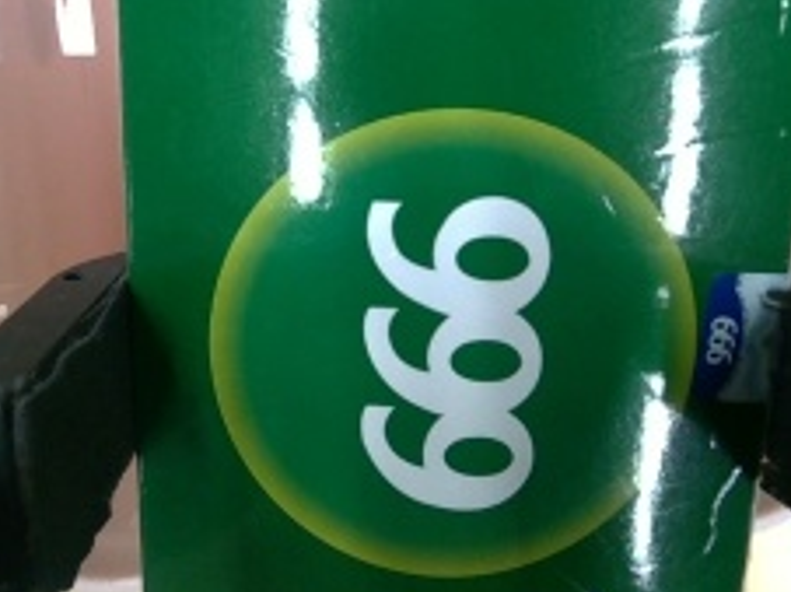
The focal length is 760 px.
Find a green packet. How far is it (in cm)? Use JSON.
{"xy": [470, 141], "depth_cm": 7.6}
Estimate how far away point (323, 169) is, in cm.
7.8
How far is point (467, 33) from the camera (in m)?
0.074
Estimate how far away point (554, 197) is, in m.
0.077
